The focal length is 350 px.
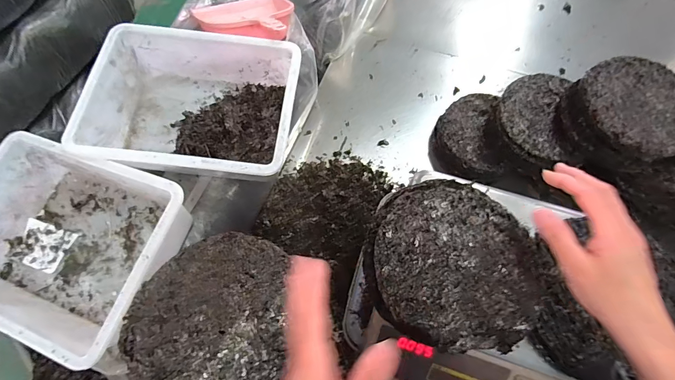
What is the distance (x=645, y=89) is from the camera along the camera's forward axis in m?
0.631

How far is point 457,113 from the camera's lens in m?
0.828

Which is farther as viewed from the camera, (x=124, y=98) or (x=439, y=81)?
(x=439, y=81)

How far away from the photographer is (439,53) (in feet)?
3.307

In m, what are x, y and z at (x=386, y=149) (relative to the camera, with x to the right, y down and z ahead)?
(0.127, -0.105, 0.893)

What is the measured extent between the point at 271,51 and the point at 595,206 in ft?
1.927

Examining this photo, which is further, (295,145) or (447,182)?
(295,145)

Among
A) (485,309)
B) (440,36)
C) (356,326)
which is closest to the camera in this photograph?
(485,309)

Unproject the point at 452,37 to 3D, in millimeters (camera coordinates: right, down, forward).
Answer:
(343, -454, 1031)

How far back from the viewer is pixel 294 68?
2.141ft

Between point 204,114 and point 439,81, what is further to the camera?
point 439,81

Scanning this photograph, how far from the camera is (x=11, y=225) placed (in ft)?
2.072

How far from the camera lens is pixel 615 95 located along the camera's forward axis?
624 mm

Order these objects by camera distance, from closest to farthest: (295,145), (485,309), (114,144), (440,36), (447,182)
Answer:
1. (485,309)
2. (447,182)
3. (114,144)
4. (295,145)
5. (440,36)

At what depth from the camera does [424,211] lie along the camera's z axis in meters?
0.448

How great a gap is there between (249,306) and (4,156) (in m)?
0.561

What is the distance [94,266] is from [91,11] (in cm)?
86.0

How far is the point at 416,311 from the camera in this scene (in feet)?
1.298

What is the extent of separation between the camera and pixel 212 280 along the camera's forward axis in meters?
0.401

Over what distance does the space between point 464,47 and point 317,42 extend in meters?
0.428

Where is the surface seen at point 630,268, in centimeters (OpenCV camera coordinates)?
(23.5, 6.3, 27.7)

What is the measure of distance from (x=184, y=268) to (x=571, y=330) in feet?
1.581

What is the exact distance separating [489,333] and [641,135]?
0.479 meters
